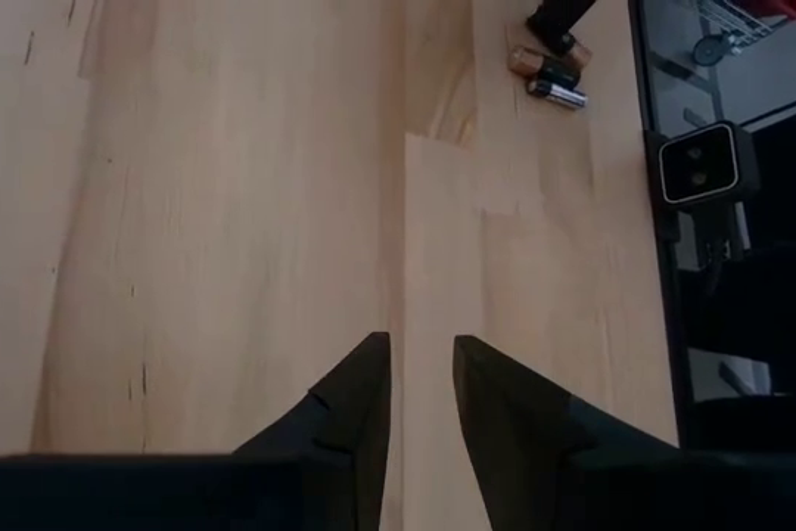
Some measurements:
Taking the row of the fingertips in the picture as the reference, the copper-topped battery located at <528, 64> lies above it.
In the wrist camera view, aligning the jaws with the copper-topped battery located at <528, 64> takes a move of 80 millimeters right and 75 millimeters up.
